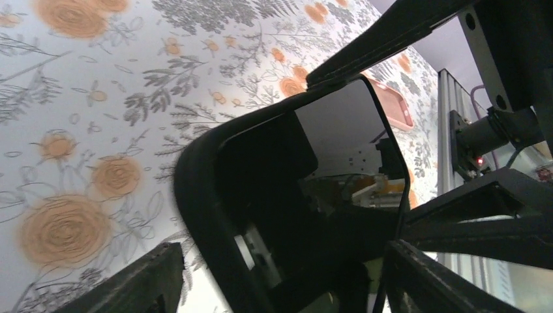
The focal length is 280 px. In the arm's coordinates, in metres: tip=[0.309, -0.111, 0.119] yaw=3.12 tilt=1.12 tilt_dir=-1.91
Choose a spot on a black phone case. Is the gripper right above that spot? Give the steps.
Black phone case: at (195, 189)
Spot straight below the gripper: (283, 257)
Error right in the picture ≈ -0.040 m
Error up in the picture ≈ 0.003 m
Picture right, in the arm's axes = (cos(yaw), sin(yaw)) = (cos(3.12), sin(3.12)) = (-1.000, 0.022)
Picture up, in the arm's axes = (-sin(yaw), cos(yaw)) = (-0.022, -1.000)
Move = error right * picture right + error up * picture up = -0.040 * (-1.000, 0.022) + 0.003 * (-0.022, -1.000) = (0.040, -0.004) m
Goal = tip + move = (0.309, -0.111) + (0.040, -0.004) = (0.349, -0.115) m
Length of the move = sqrt(0.040^2 + (-0.004)^2) = 0.040 m
Lined up (within 0.02 m)? 0.040 >= 0.02, so no
